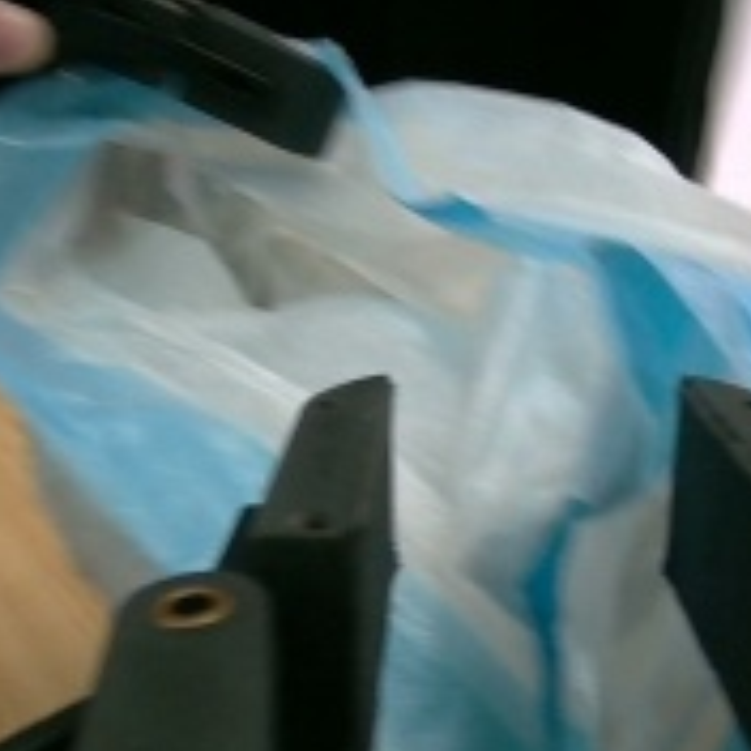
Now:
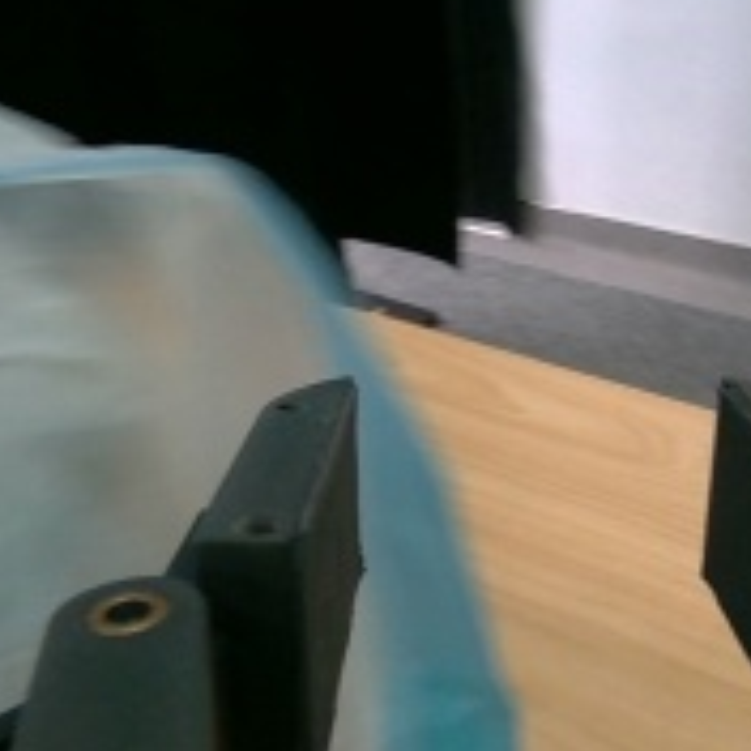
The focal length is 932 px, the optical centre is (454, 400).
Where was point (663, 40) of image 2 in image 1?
out of view
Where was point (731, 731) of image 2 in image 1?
out of view
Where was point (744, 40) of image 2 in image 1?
out of view
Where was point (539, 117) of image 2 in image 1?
[709, 188]
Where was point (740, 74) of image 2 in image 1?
out of view
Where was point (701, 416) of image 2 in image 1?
out of view
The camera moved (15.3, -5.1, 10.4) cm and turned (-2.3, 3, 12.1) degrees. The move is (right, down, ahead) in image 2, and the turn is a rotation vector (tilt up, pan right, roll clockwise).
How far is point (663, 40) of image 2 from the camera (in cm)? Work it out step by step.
Same point in image 1: out of view, so can't triangulate
Estimated depth ≈ 166.4 cm
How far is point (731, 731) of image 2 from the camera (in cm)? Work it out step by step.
Same point in image 1: out of view, so can't triangulate
Estimated depth ≈ 31.5 cm
